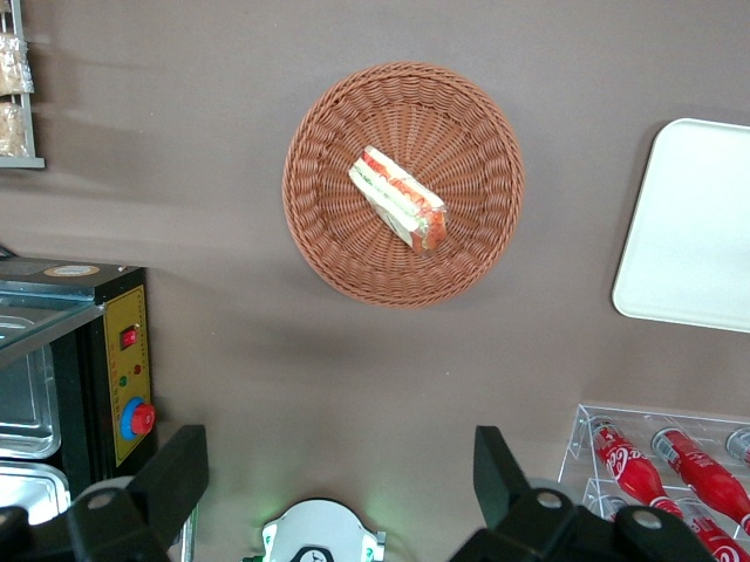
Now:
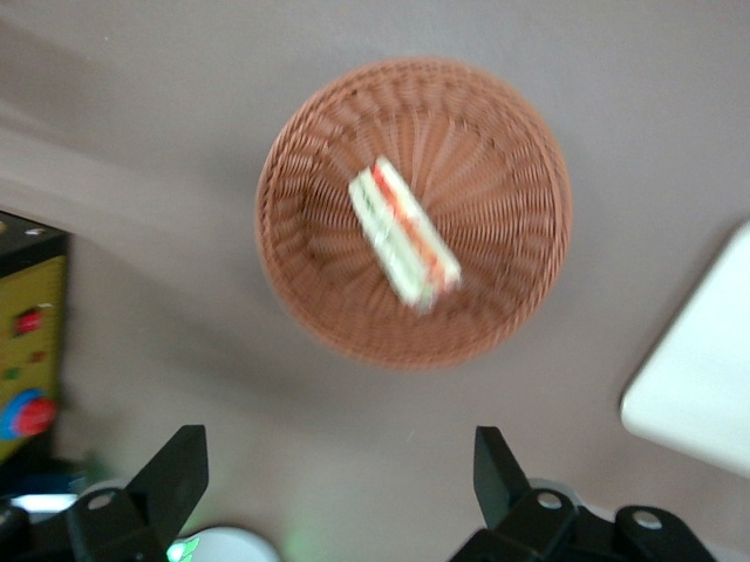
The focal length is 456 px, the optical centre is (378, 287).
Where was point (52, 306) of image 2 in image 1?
[142, 326]
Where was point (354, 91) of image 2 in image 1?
[336, 101]
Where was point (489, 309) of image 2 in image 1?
[479, 244]
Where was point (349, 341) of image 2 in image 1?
[377, 294]
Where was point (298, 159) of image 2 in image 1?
[306, 163]
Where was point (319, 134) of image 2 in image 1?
[318, 140]
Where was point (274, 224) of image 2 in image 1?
[299, 214]
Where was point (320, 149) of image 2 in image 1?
[321, 152]
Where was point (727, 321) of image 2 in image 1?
[674, 210]
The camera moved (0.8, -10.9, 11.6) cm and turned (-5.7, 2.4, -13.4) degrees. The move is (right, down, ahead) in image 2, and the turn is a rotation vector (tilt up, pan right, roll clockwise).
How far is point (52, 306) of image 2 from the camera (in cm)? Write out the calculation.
In image 1: (142, 326)
Lens distortion: small
Without the rotation = (142, 326) rotated by (5.7, -2.4, 13.4) degrees = (119, 222)
Disparity in y = 222 - 306 = -84 px
Pixels from centre = 222 - 287 = -65 px
Depth = (focal length × move down - pixels from centre × move ahead) / disparity = (456 × (-10.9) - (-65) × 11.6) / (-84) = (-4970.4 - (-754)) / (-84) = -4216.4 / (-84) = 50.2 cm
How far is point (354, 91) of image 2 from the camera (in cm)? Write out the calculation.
In image 1: (336, 101)
Lens distortion: small
Without the rotation = (336, 101) rotated by (5.7, -2.4, 13.4) degrees = (366, 38)
Disparity in y = 38 - 91 = -53 px
Pixels from centre = 38 - 287 = -249 px
Depth = (focal length × move down - pixels from centre × move ahead) / disparity = (456 × (-10.9) - (-249) × 11.6) / (-53) = (-4970.4 - (-2888.4)) / (-53) = -2082 / (-53) = 39.3 cm
